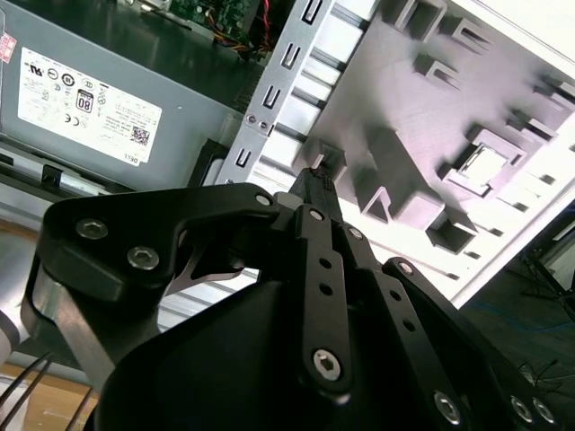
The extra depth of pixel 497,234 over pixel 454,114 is 3.2 inches.
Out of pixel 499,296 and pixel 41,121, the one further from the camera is pixel 499,296.
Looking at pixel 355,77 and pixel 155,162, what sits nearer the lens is pixel 155,162.
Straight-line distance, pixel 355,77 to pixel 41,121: 10.1 inches.
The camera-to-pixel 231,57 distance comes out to 11.9 inches.
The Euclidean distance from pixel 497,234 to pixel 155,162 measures 15.9 inches.
